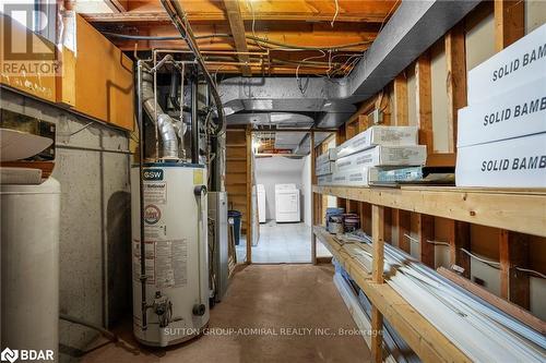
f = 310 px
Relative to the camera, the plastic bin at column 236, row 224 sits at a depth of 456.7 cm.
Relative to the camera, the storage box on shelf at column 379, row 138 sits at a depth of 195.2 cm.
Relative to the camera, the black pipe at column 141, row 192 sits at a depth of 201.8 cm.
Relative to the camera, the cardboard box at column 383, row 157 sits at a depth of 186.8 cm.
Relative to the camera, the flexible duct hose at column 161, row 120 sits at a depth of 224.8 cm.
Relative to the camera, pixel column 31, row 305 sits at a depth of 128.5 cm.
